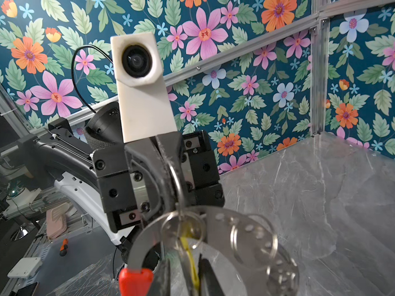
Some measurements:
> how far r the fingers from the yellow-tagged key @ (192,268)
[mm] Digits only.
14
